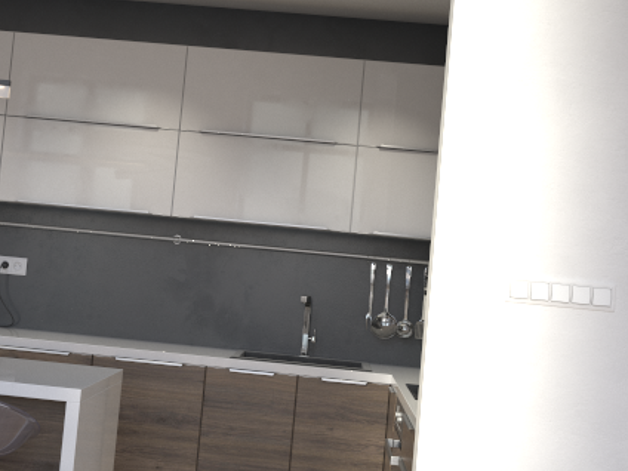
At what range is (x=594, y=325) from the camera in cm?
392

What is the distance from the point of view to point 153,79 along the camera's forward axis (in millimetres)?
6044

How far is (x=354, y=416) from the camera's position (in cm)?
571

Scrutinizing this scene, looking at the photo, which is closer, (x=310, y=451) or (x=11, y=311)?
(x=310, y=451)

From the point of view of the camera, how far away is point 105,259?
634 cm

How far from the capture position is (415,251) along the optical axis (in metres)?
6.33

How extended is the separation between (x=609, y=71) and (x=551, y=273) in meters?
0.62

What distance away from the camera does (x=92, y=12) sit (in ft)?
20.9

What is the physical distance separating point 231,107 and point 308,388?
134 cm

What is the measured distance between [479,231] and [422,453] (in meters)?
0.67

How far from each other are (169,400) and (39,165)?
1268 mm

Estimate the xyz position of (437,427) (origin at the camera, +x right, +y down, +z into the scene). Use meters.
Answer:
(0.36, 0.56, 3.91)

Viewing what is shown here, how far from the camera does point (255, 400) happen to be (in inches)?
225

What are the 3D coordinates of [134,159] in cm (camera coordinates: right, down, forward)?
(-83, -35, 603)

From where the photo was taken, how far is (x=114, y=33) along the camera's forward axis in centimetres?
637

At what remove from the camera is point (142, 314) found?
249 inches

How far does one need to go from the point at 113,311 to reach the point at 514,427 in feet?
9.47

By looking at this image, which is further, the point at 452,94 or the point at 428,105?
the point at 428,105

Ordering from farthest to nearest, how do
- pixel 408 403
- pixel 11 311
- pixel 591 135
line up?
pixel 11 311, pixel 408 403, pixel 591 135

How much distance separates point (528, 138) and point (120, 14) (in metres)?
3.02

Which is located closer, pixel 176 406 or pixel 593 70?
pixel 593 70

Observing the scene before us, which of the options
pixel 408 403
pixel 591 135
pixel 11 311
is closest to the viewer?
pixel 591 135

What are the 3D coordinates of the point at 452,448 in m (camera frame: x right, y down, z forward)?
(0.40, 0.62, 3.91)
